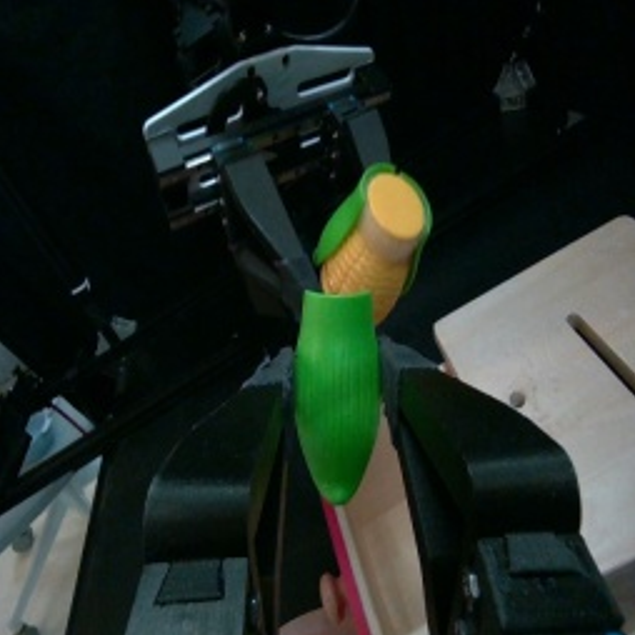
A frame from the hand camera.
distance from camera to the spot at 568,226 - 43 cm
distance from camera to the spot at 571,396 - 21 cm
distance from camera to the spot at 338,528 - 23 cm
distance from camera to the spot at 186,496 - 7 cm
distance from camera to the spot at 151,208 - 62 cm
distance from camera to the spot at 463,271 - 45 cm
